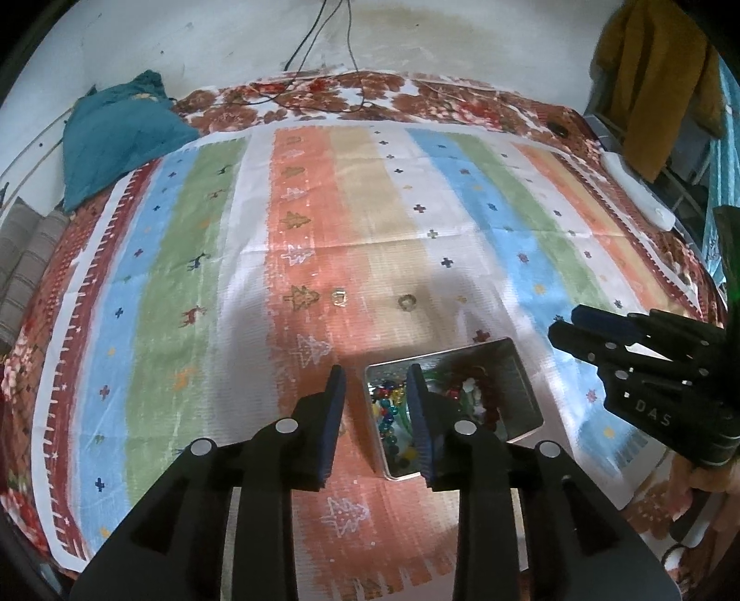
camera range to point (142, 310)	0.278m
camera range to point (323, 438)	0.078m
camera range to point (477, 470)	0.061m
